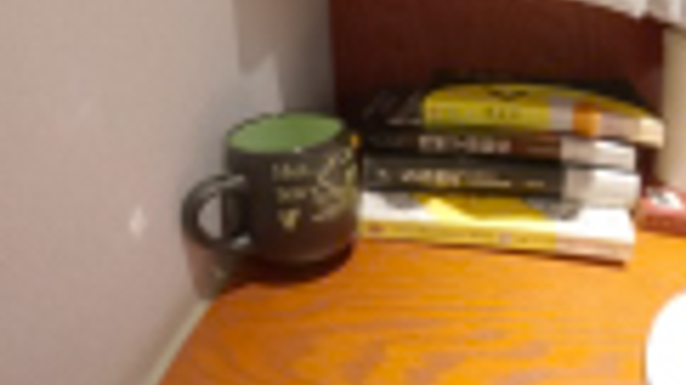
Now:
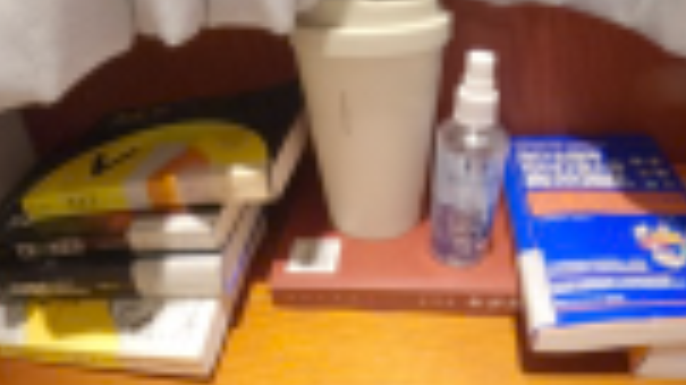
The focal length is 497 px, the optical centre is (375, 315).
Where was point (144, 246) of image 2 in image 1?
[573, 158]
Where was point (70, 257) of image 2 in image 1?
[490, 156]
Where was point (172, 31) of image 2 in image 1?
[675, 13]
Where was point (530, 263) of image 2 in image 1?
out of view
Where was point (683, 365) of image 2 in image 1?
out of view
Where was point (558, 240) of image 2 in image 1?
out of view
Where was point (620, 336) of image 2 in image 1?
out of view
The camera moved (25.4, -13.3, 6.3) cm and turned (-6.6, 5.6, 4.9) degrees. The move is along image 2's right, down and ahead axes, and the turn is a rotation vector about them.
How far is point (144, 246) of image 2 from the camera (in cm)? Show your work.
Same point in image 1: (573, 158)
Lens distortion: too large to triangulate
Estimated depth ~ 28.8 cm
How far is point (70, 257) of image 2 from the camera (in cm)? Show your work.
Same point in image 1: (490, 156)
Lens distortion: too large to triangulate
Estimated depth ~ 29.7 cm
